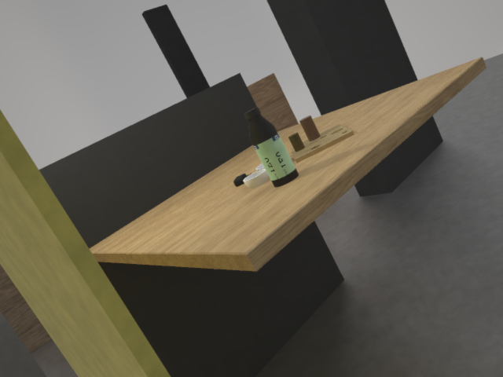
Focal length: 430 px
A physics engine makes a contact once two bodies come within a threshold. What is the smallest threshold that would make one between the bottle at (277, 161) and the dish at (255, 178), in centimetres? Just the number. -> 6
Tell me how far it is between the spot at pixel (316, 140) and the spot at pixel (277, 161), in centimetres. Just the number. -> 25
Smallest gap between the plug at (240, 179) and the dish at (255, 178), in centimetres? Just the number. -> 5
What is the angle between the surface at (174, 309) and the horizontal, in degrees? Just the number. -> 90
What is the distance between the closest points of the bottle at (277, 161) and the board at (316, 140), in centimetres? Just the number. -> 9
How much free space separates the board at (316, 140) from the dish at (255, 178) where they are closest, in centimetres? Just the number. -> 7
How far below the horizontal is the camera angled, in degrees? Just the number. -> 11
